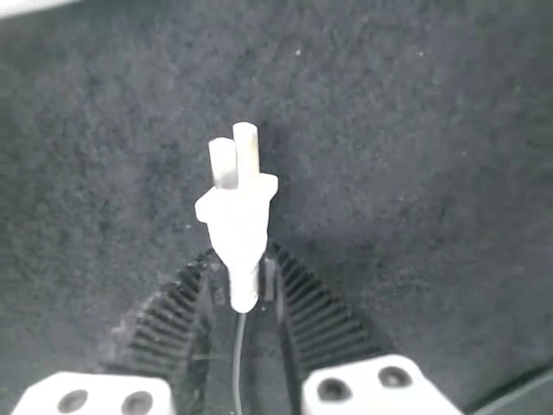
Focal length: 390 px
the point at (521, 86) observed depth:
0.101 m.
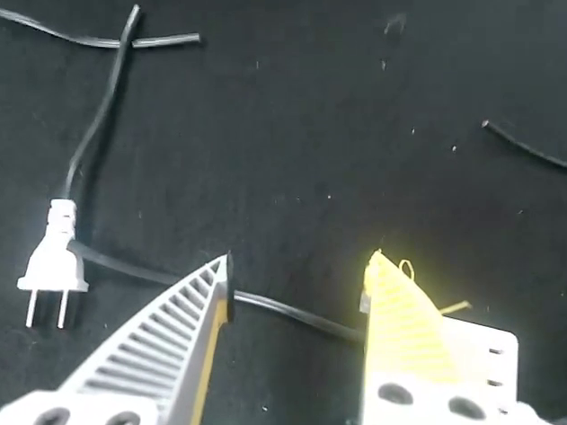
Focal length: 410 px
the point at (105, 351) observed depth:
0.083 m.
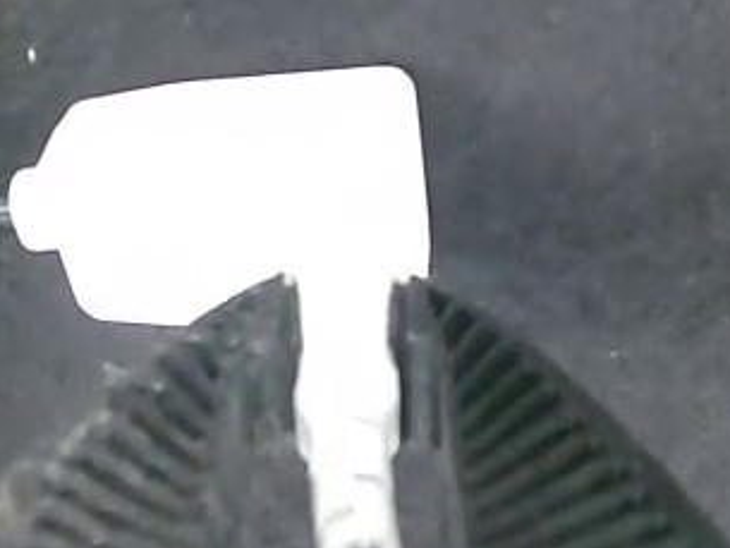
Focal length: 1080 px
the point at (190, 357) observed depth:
0.117 m.
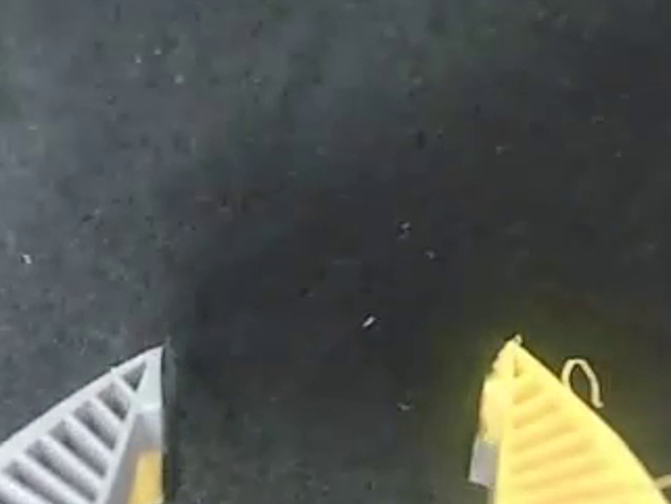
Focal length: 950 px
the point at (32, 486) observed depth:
0.097 m.
